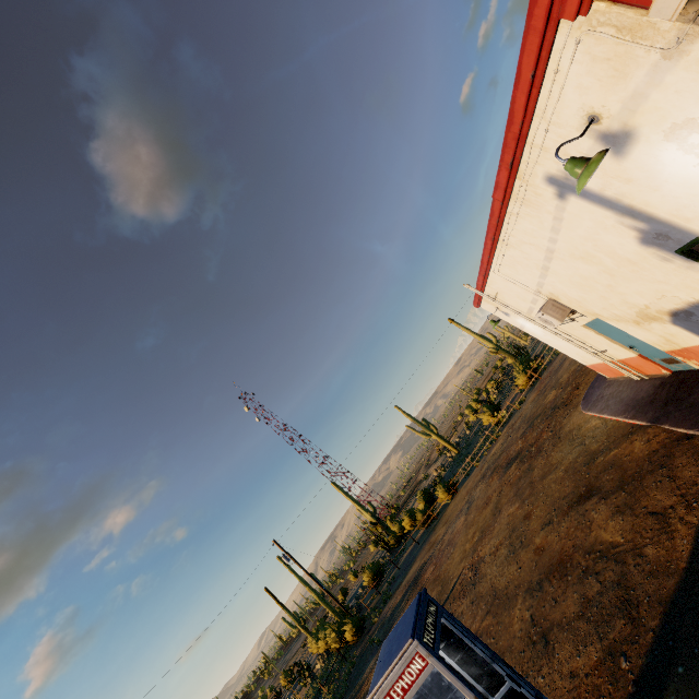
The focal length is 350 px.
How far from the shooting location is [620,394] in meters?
10.1

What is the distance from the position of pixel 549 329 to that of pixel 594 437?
333cm

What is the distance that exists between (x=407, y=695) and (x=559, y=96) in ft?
21.1

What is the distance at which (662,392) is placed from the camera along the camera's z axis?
8148 mm

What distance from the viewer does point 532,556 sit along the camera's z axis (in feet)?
29.5

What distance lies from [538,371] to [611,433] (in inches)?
603

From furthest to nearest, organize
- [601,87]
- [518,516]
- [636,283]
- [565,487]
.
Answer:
[518,516] → [565,487] → [636,283] → [601,87]

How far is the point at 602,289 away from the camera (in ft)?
21.7

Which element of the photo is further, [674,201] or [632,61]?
[674,201]

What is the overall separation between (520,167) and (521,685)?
6.55m

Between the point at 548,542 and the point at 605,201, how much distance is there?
26.4 ft

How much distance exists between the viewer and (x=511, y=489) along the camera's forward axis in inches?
539

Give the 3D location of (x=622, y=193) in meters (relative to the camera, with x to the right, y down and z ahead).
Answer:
(3.30, -1.89, 4.23)

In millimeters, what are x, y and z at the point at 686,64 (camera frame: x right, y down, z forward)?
(2610, -2204, 2707)

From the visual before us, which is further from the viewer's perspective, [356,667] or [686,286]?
[356,667]

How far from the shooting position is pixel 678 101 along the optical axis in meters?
2.96

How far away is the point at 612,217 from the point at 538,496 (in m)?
9.19

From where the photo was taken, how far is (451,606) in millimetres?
11828

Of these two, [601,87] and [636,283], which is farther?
[636,283]

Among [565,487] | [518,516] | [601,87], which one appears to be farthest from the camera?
[518,516]

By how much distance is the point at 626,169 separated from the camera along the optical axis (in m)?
3.89

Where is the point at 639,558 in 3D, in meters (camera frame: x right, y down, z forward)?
(4.74, 3.42, 5.71)

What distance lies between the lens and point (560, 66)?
3281 mm
